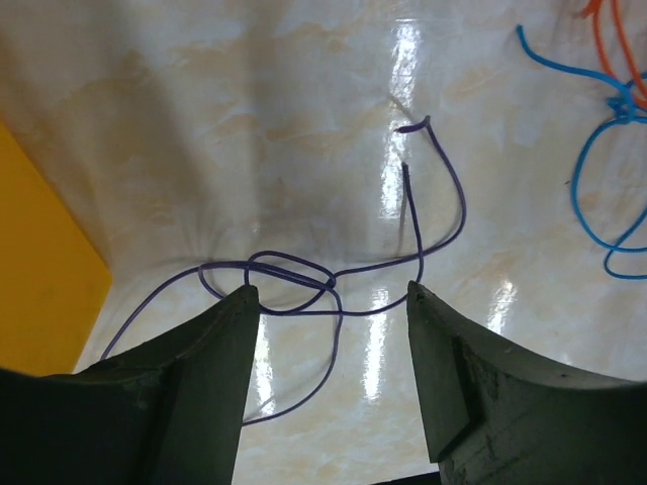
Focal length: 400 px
Input: Tell me the distance from the viewpoint to the yellow bin at pixel (55, 278).
a: 6.3 cm
b: 11.5 cm
Output: b: 11.5 cm
Input: Quick one: lateral offset from the jaws to the yellow bin at pixel (55, 278)?
a: right: 8.1 cm
b: left: 8.1 cm
Output: b: left: 8.1 cm
